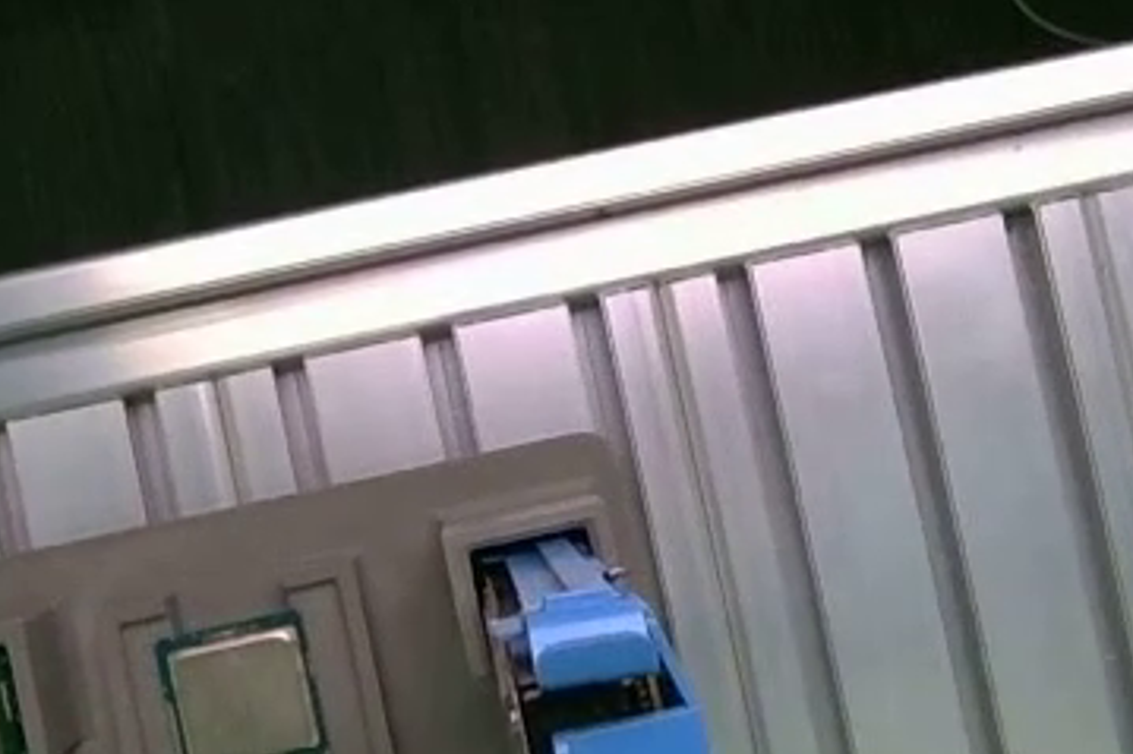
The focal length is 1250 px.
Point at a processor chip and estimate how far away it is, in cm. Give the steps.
Location: (235, 676)
Edges: (176, 714), (312, 685)
Size in pixels = √((312 - 176)² + (714 - 685)²) = 139 px
Physical size ≈ 3.4 cm
Depth = focal length · physical size / size in pixels = 1250 · 3.4 / 139 = 30.6 cm
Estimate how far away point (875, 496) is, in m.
0.327
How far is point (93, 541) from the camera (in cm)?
31.5
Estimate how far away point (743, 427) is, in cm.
32.7
